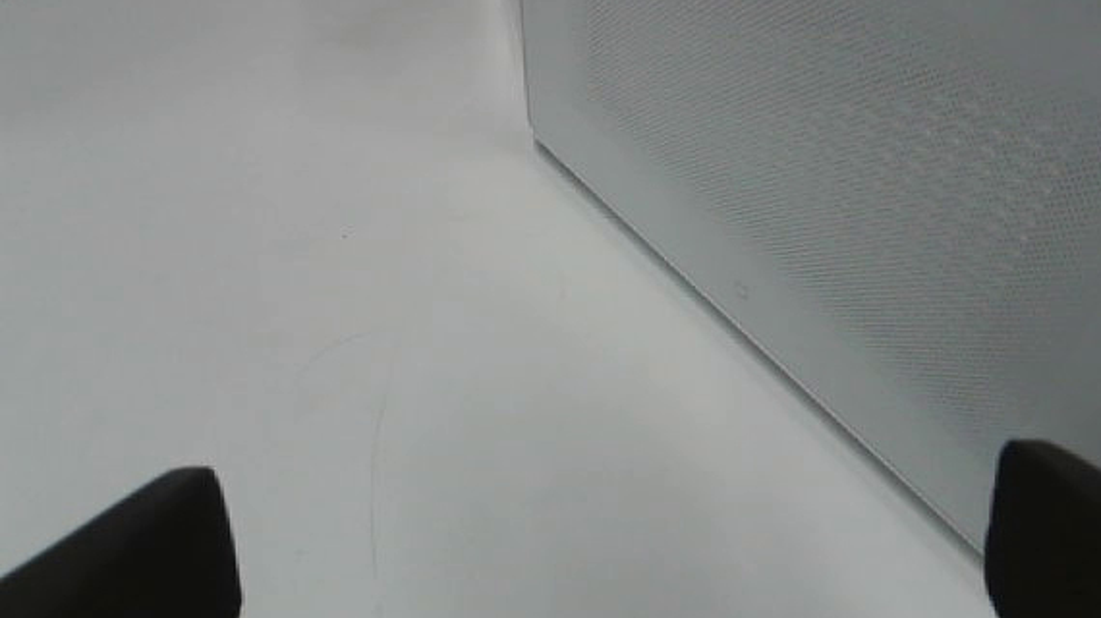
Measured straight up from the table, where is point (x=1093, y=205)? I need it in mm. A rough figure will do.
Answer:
Roughly 187 mm.
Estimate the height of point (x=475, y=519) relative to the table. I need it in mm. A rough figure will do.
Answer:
Roughly 0 mm.
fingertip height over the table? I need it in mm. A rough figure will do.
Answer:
Roughly 255 mm.
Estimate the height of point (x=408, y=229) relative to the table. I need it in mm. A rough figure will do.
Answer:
Roughly 0 mm.
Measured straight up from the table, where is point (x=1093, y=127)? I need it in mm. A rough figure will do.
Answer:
Roughly 207 mm.
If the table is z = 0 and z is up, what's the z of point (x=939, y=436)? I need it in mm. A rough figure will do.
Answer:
Roughly 54 mm.
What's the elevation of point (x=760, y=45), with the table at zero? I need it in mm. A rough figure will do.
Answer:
Roughly 164 mm.
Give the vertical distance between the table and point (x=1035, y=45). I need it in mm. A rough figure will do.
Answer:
Roughly 219 mm.
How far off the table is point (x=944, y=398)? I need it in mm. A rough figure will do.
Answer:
Roughly 76 mm.
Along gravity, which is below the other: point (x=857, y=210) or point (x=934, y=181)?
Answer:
Point (x=857, y=210).
